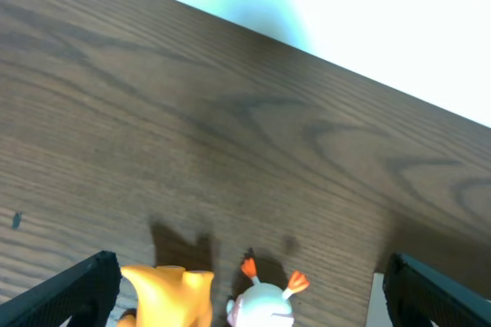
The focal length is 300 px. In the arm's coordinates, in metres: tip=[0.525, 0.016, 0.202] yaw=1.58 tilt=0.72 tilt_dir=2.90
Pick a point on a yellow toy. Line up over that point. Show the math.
Yellow toy: pixel (173, 289)
Where the gripper would land: (198, 245)
Error right in the picture ≈ -0.022 m
Error up in the picture ≈ -0.030 m
Picture right, in the arm's axes = (cos(yaw), sin(yaw)) = (cos(1.58), sin(1.58)) = (-0.009, 1.000)
Picture up, in the arm's axes = (-sin(yaw), cos(yaw)) = (-1.000, -0.009)
Move = error right × picture right + error up × picture up = -0.022 × (-0.009, 1.000) + (-0.030) × (-1.000, -0.009) = (0.030, -0.022) m
Target = tip + move = (0.525, 0.016) + (0.030, -0.022) = (0.555, -0.006) m
Distance to move = √(0.030² + (-0.022)²) = 0.037 m
Lined up to begin with (within 0.02 m)? 0.037 ≥ 0.02, so no
